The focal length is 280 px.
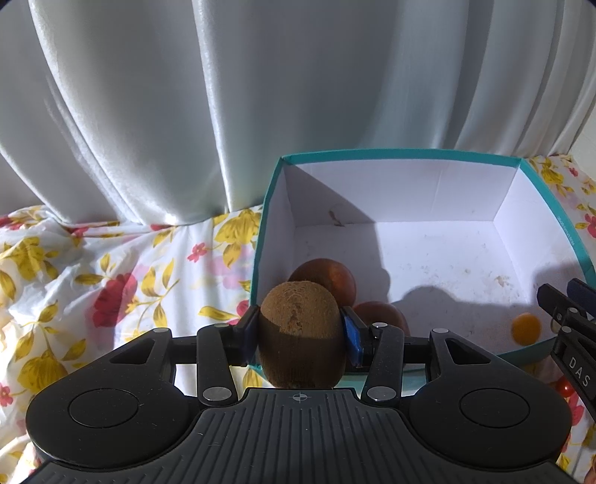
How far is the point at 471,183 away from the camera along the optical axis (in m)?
0.28

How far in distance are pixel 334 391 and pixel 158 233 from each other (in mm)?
386

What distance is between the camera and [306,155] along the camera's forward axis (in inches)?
10.54

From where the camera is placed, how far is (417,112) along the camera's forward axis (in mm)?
315

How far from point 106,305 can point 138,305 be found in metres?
0.05

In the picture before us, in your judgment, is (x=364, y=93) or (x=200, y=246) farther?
(x=200, y=246)

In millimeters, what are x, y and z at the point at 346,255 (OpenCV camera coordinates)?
(55, 11, 316)

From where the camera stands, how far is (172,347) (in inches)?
3.37

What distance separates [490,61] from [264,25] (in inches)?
11.60

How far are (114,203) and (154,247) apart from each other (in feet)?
0.31

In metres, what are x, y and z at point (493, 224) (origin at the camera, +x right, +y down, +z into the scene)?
(0.269, -0.029, 0.315)

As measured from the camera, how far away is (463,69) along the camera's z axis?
0.26m

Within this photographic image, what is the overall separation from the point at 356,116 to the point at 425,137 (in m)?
0.11

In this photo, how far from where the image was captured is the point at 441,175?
0.901ft

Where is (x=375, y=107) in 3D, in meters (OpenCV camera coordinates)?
(0.096, -0.173, 0.309)

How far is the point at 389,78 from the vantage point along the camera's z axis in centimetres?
27.7

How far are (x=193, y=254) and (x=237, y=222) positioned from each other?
7.5 centimetres

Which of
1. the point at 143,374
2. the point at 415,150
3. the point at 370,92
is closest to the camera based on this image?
the point at 143,374

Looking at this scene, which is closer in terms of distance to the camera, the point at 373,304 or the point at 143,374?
the point at 143,374

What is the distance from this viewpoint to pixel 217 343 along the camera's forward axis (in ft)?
0.29

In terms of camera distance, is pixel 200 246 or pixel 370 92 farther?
pixel 200 246

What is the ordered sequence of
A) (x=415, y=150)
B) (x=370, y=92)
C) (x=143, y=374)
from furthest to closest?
1. (x=370, y=92)
2. (x=415, y=150)
3. (x=143, y=374)

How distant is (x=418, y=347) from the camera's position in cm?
8.7
